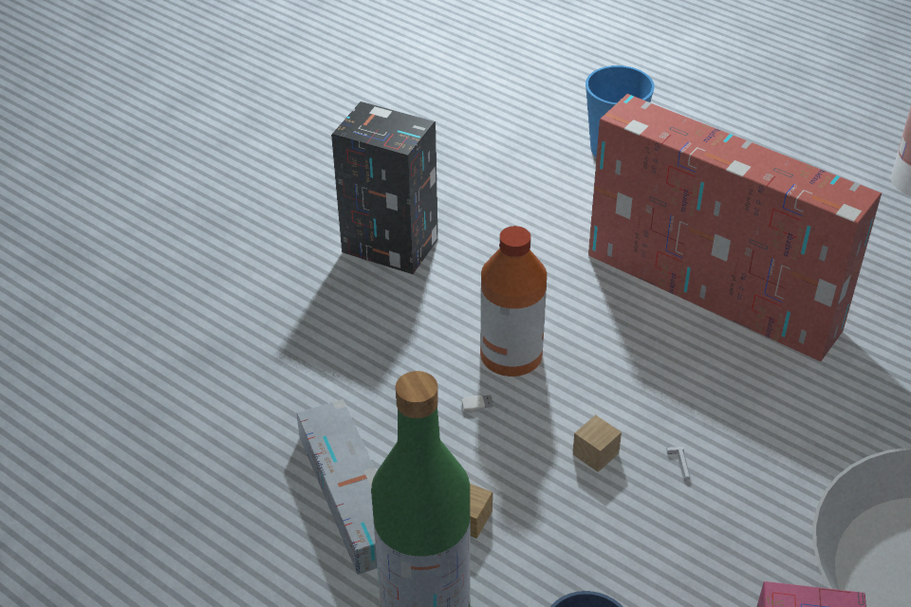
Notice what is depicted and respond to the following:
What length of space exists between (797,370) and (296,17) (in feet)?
2.904

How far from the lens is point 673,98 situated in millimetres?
1695

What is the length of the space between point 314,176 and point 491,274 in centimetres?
38.9

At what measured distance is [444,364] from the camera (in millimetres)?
1360

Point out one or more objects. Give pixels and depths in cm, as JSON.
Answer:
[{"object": "bottle", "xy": [512, 305], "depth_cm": 127.7}, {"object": "box", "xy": [386, 186], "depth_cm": 138.5}]

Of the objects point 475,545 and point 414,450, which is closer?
point 414,450

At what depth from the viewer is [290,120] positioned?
1.665 metres

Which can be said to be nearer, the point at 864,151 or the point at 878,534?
the point at 878,534

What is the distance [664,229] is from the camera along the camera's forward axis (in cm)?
138.2

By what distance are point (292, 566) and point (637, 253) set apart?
1.679ft

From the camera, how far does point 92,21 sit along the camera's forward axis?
183.6cm

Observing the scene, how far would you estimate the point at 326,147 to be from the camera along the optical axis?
1625 mm

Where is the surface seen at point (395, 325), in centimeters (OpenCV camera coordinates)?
(-6.4, 2.4, 140.1)

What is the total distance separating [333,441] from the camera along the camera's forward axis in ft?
4.063

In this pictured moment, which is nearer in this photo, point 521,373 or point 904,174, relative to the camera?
point 521,373

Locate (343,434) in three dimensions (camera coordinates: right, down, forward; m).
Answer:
(-0.105, 0.124, 1.244)

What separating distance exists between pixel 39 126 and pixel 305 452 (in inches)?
25.65

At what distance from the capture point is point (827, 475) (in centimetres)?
125.2
